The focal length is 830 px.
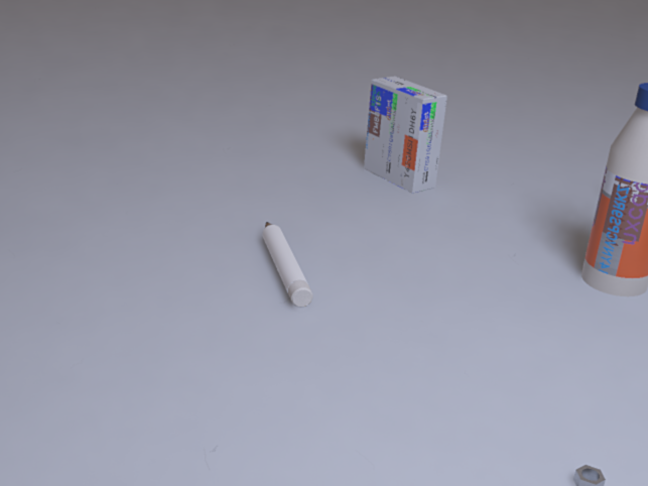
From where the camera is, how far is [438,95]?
72.0cm

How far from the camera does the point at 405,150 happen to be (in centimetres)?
73.8

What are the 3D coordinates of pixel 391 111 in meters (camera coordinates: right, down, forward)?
(0.061, -0.118, 0.742)

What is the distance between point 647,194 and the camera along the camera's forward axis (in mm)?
556

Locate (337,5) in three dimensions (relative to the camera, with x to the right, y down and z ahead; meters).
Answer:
(0.025, -0.447, 1.572)

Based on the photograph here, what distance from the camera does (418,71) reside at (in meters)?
1.155

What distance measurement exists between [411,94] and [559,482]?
1.307 ft

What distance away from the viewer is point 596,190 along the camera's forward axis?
78.1cm

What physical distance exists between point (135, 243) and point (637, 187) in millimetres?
361

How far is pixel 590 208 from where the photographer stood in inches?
29.09

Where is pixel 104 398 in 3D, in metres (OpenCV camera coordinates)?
(-0.119, 0.084, 0.449)

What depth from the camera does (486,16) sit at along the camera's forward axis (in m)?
1.574

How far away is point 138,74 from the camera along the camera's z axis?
1045 mm

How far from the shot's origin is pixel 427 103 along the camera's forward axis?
0.711 meters
